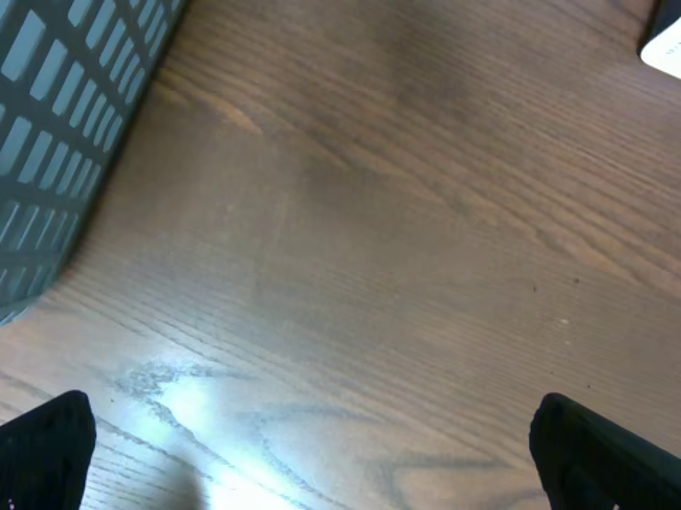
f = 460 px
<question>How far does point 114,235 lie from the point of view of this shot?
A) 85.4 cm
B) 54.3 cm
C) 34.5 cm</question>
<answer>C</answer>
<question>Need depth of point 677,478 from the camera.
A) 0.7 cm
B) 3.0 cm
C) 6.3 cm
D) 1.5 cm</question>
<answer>C</answer>
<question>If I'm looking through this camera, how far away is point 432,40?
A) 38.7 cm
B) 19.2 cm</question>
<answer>A</answer>
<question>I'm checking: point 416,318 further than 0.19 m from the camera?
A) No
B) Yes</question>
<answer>B</answer>
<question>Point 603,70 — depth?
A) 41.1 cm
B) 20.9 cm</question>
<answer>A</answer>
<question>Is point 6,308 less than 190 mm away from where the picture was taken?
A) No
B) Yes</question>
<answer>A</answer>
